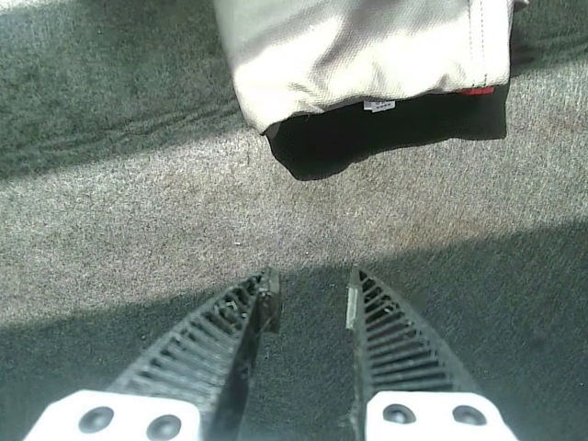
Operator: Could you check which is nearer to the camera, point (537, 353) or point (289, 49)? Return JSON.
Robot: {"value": "point (289, 49)"}
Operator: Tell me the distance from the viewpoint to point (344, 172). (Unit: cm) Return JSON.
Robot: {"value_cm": 26.7}
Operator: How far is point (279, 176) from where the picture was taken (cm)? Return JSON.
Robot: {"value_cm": 26.7}
